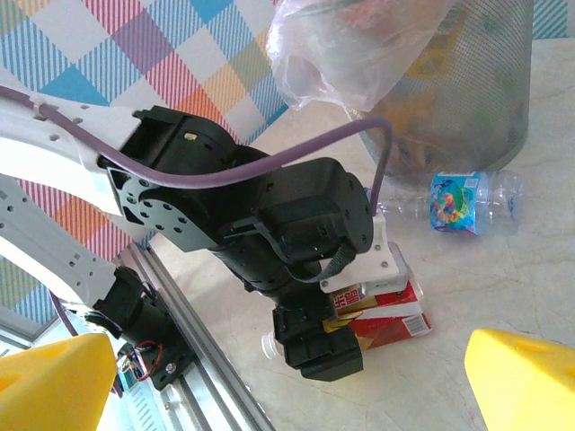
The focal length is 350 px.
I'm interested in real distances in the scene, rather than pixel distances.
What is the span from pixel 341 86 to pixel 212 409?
399mm

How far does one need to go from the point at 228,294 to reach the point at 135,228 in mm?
376

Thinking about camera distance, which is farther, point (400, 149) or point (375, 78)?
point (400, 149)

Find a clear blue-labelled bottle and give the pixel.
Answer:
(457, 201)

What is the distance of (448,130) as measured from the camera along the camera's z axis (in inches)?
15.78

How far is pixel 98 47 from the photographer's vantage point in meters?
0.653

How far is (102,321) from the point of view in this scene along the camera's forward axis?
1.518ft

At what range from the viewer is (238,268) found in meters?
0.271

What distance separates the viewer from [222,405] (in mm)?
425

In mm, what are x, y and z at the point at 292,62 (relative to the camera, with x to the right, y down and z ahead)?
(10, -168, 382)

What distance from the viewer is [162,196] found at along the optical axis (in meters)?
0.213

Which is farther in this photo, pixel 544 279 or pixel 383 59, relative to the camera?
pixel 544 279

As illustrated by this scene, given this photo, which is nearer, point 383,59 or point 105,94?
point 383,59

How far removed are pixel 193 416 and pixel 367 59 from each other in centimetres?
44.9

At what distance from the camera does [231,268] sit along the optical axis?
0.278 meters

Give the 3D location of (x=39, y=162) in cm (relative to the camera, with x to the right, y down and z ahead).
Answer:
(-16.2, -3.6, 23.2)

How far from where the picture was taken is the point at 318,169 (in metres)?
0.228

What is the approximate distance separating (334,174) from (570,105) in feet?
1.424

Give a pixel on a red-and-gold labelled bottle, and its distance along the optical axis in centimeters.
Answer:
(385, 318), 33.7 centimeters
